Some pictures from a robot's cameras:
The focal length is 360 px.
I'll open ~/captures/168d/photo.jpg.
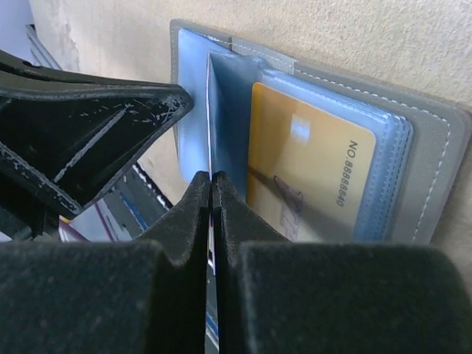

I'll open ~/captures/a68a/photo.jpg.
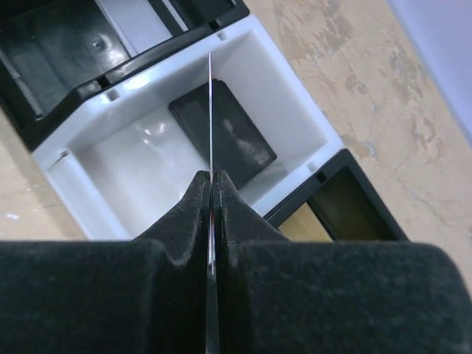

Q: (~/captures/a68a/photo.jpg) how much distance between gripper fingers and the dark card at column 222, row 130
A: Close to 16.2 centimeters.
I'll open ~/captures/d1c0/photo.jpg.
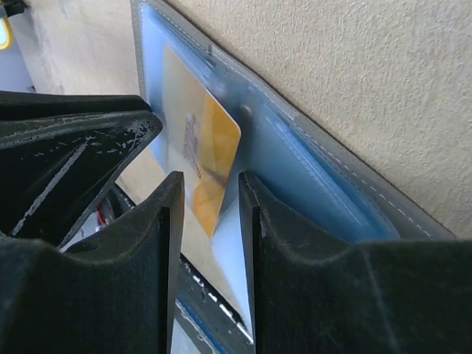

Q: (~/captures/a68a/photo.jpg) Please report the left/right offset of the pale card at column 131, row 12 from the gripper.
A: Roughly 7.1 centimeters left.
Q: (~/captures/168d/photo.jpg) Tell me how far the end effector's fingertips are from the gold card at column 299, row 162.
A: I estimate 3.8 centimeters.
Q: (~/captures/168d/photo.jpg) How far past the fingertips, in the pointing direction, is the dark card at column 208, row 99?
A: Roughly 4.5 centimeters ahead of the tips.
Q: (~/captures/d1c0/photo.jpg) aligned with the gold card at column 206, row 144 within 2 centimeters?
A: yes
